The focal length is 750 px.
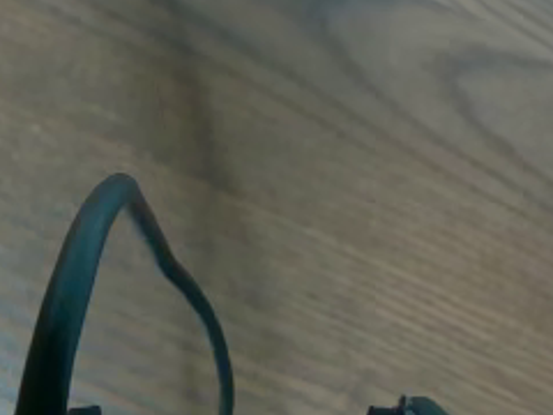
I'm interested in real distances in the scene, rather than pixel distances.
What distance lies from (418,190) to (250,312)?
0.11 m

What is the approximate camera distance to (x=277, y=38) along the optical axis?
389mm

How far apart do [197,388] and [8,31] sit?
0.19 metres

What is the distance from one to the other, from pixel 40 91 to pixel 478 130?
233mm

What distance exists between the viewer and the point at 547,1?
44.1cm

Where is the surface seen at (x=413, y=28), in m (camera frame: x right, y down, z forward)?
(0.075, -0.098, 0.413)

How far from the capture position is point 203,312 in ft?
1.18

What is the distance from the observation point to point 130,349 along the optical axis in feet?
1.14

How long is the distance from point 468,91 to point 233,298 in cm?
17.5

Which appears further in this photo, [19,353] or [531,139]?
[531,139]

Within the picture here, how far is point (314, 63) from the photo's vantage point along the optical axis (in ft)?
1.29

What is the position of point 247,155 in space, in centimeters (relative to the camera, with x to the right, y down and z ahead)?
(-1.5, -2.6, 37.6)

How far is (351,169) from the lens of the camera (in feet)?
1.28

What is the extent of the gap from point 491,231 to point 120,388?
21.0cm

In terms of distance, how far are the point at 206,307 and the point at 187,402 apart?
44mm

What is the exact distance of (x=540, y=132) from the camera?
42.7 centimetres

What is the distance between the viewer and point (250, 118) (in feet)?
1.24

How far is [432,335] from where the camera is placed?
0.39m

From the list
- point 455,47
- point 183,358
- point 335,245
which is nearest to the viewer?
point 183,358

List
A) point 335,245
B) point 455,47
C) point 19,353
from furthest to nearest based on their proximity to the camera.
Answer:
point 455,47 → point 335,245 → point 19,353

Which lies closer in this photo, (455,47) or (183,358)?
(183,358)

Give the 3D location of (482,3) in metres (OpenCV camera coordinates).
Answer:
(0.117, -0.116, 0.428)

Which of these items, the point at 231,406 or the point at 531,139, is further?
the point at 531,139
